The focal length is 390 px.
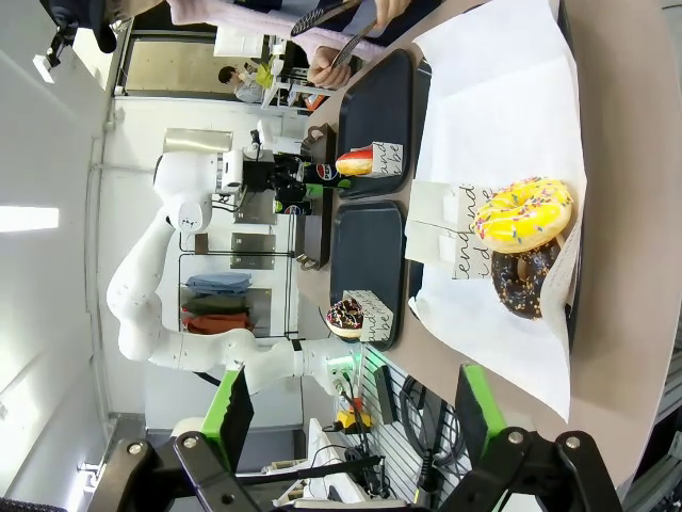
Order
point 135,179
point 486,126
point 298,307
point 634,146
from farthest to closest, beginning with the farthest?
point 298,307, point 135,179, point 486,126, point 634,146

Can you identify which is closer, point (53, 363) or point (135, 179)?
point (53, 363)

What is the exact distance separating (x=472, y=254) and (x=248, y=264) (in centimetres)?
457.1

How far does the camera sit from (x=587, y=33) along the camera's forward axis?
0.253m

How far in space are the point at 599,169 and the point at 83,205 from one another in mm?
4347

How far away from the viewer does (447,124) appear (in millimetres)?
462

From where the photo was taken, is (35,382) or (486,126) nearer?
(486,126)

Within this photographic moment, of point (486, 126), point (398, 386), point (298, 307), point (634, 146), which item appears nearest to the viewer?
point (634, 146)

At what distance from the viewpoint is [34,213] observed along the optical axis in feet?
8.177

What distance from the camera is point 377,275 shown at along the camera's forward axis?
2.203ft

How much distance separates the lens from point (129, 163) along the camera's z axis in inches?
157.65

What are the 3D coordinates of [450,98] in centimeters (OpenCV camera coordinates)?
(14.7, -21.7, 45.2)

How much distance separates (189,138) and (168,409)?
128.88 inches

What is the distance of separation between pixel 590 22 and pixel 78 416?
177.68 inches

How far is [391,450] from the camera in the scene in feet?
2.978

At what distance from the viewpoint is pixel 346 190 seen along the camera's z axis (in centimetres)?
78.5

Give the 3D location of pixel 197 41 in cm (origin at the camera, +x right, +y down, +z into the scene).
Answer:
(-171.8, -283.4, 407.9)

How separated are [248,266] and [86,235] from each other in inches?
79.55

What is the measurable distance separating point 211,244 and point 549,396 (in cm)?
463.2

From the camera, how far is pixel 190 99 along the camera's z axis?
163.79 inches

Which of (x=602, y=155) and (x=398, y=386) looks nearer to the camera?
(x=602, y=155)

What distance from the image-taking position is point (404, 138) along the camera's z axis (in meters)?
0.579

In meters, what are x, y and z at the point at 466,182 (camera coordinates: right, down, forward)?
(0.155, -0.101, 0.435)
